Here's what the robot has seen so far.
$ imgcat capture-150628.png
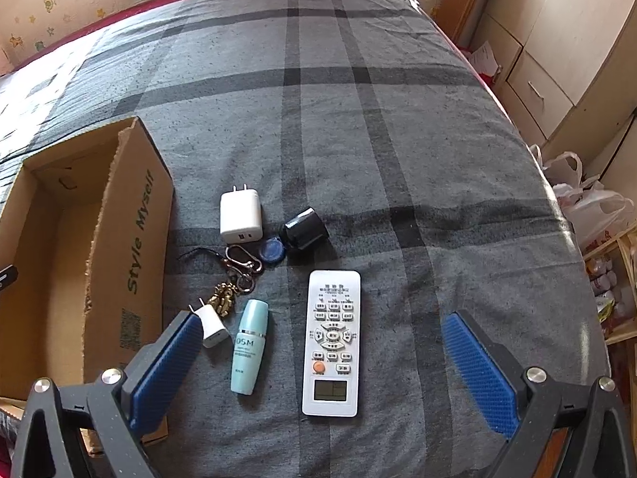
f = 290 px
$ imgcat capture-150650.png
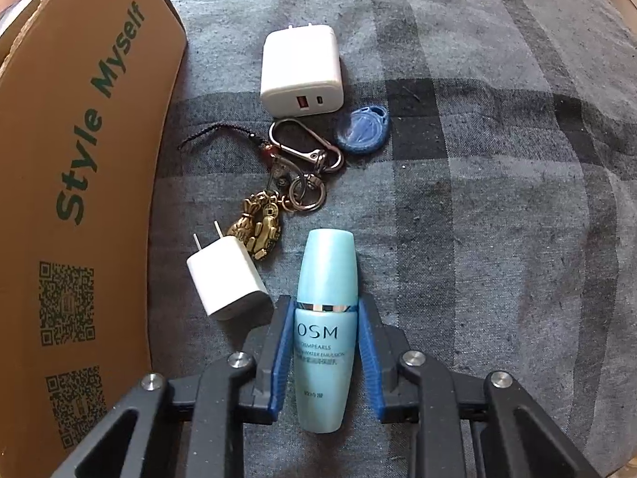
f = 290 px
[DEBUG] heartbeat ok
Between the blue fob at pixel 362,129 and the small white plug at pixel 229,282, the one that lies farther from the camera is the blue fob.
